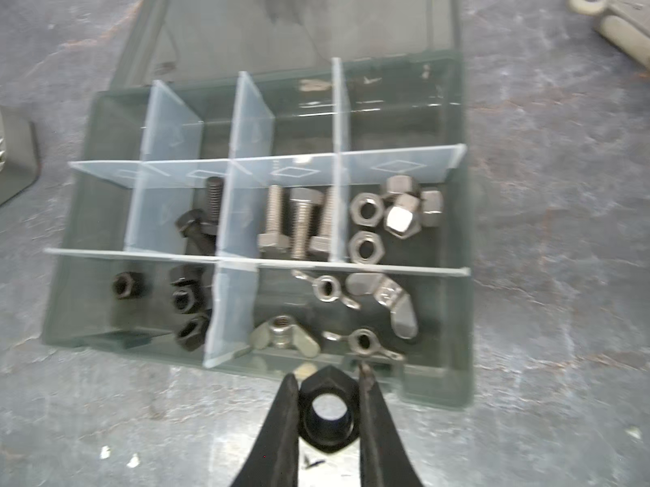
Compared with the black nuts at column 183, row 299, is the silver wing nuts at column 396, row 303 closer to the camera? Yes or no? Yes
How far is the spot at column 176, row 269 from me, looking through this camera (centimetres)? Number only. 22.6
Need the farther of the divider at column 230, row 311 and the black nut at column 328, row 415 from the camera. divider
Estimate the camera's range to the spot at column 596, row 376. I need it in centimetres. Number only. 16.8
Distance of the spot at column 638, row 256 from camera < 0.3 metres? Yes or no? Yes
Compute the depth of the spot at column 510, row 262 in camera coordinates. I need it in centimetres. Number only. 18.7
